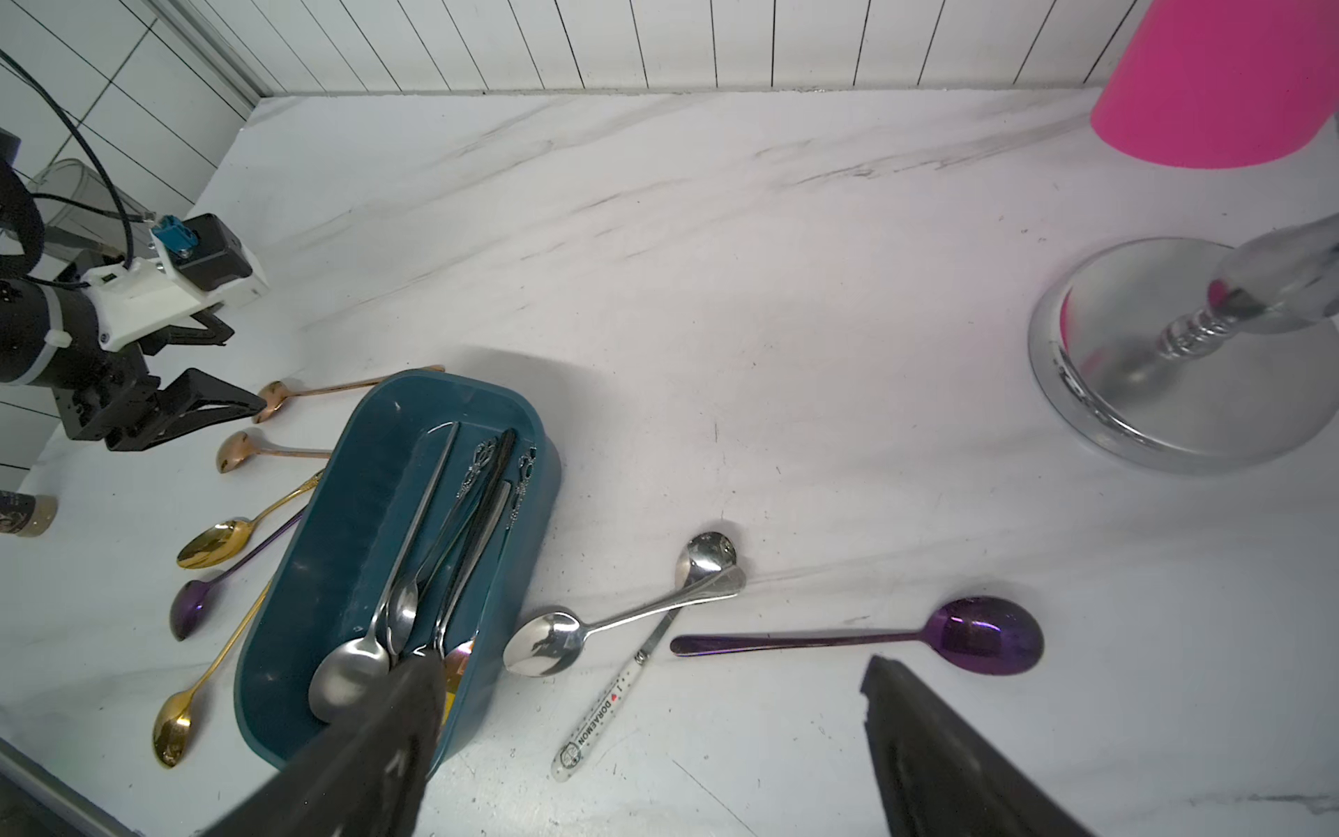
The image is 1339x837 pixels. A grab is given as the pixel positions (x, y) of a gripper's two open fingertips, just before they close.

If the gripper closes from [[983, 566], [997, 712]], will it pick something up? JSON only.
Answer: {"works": true}

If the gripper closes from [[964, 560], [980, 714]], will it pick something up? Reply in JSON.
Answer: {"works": true}

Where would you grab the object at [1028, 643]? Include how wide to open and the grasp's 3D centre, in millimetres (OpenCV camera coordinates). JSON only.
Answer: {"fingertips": [[967, 577], [985, 695]], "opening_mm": 60, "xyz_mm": [190, 117, 273]}

